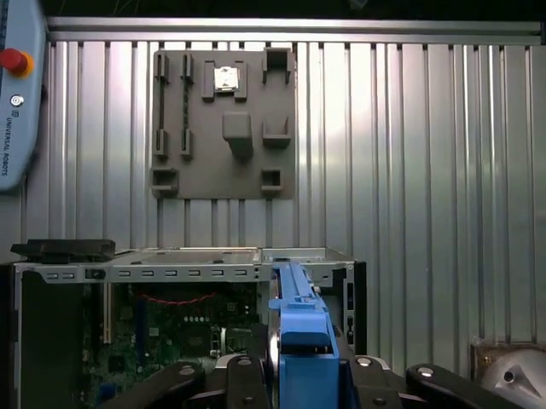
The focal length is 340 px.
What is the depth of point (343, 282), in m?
0.329
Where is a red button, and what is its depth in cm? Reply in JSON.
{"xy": [14, 61], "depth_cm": 44.0}
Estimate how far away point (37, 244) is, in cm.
33.8
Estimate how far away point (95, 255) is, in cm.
34.1
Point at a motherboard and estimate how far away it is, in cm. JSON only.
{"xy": [142, 328], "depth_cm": 46.8}
